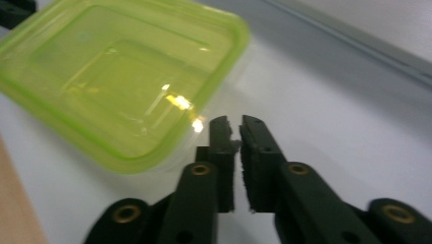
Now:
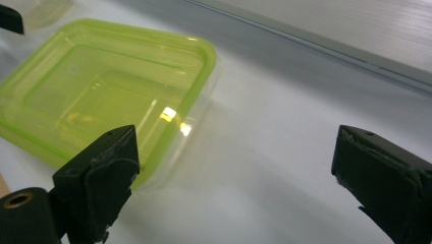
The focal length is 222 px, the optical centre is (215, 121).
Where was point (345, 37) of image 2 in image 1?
[390, 35]
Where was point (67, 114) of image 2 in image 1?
[76, 80]
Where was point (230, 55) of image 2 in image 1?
[258, 40]
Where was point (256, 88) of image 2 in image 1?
[282, 79]
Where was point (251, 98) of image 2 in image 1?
[276, 89]
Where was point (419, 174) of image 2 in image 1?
on the gripper
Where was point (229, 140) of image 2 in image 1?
hidden
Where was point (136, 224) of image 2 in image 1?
hidden
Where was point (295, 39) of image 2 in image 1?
[332, 31]
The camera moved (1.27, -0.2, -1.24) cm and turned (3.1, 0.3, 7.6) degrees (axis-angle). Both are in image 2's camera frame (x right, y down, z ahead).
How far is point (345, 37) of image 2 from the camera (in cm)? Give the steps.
Same point in image 1: (390, 35)
Lens distortion: small
Corrected for the turn = (390, 35) rotated by (-3.1, -0.3, -7.6) degrees = (373, 27)
Parallax in x = 373 - 345 = 28 px
Pixels from centre = 373 - 215 = 158 px
Depth = (focal length × move right - pixels from centre × move ahead) / parallax = (222 × 1.27 - 158 × (-1.24)) / 28 = (281.94 - (-195.92)) / 28 = 477.86 / 28 = 17.1 cm
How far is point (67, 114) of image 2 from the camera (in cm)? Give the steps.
Same point in image 1: (76, 80)
Lens distortion: small
Corrected for the turn = (76, 80) rotated by (-3.1, -0.3, -7.6) degrees = (72, 111)
Parallax in x = 72 - 67 = 5 px, too small to triangulate
Depth by eye ≈ 20.0 cm
